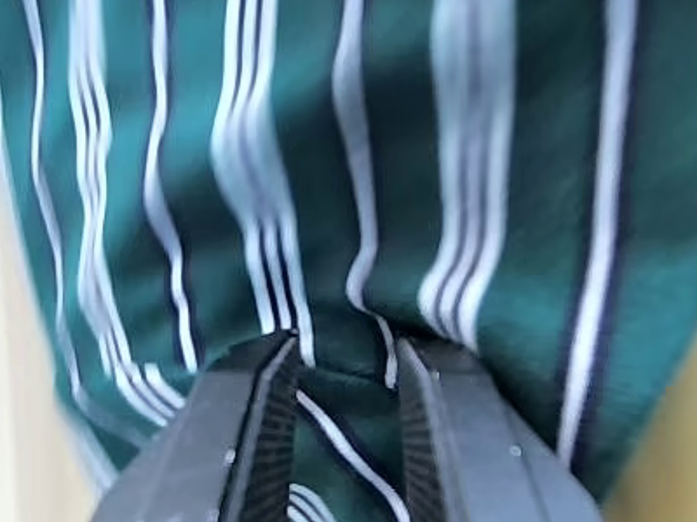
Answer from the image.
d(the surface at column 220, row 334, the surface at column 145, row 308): 2 cm
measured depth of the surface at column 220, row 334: 12 cm
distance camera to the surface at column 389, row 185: 8 cm
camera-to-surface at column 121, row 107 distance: 12 cm
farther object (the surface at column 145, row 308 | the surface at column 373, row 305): the surface at column 145, row 308
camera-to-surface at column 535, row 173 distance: 7 cm
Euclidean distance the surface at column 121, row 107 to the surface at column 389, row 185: 7 cm
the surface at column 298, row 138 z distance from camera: 9 cm
